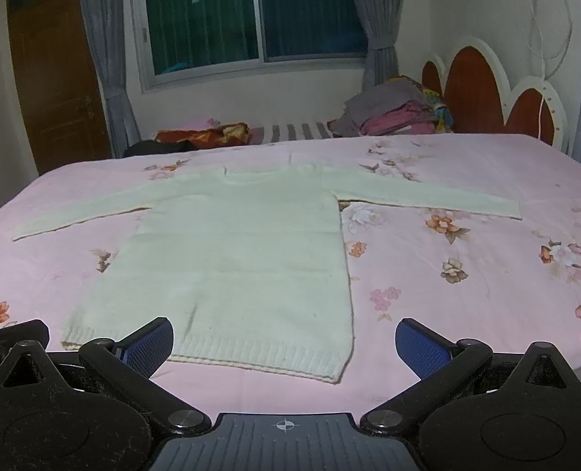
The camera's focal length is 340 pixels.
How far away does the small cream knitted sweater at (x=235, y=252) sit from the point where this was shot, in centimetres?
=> I'd say 46.2 centimetres.
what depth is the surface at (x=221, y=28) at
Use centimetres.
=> It's about 197.2 centimetres away.
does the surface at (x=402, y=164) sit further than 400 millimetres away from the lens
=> yes
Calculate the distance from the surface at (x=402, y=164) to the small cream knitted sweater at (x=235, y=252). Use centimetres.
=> Estimated: 48.3 centimetres.
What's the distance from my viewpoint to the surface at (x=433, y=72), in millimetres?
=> Looks like 1865 millimetres.
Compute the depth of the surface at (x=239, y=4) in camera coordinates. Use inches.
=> About 74.7 inches from the camera.
